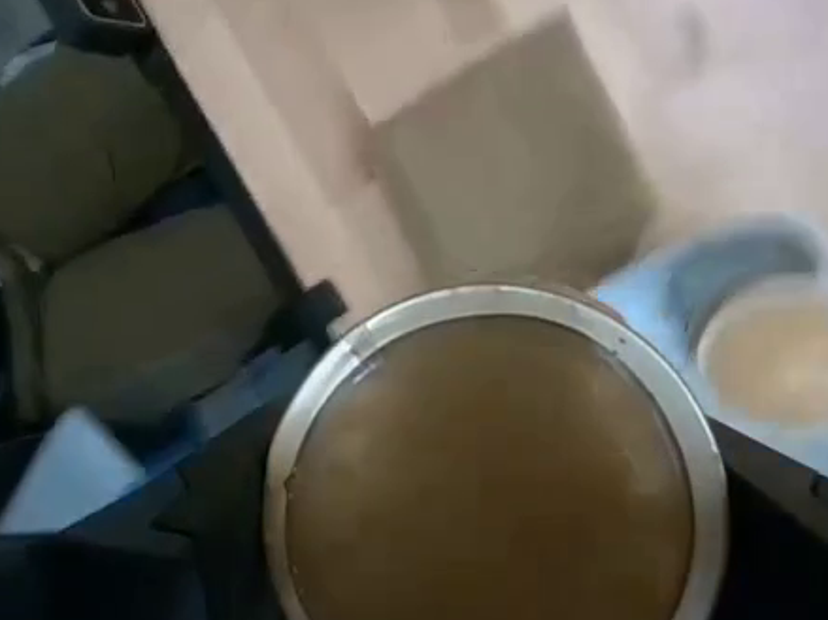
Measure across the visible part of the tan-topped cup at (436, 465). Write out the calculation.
Real span ≈ 5.5 cm
Edges: (268, 465), (723, 465)
Span in pixels = 723 - 268 = 455 px
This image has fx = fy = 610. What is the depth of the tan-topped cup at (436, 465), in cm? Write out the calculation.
Depth = focal length · real span / span in pixels = 610 · 5.5 / 455 = 7.4 cm
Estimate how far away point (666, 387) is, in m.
0.07
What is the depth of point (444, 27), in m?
0.33
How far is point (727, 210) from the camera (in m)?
0.31
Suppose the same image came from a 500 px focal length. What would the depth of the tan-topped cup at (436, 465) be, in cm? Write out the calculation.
Depth = focal length · real span / span in pixels = 500 · 5.5 / 455 = 6.0 cm
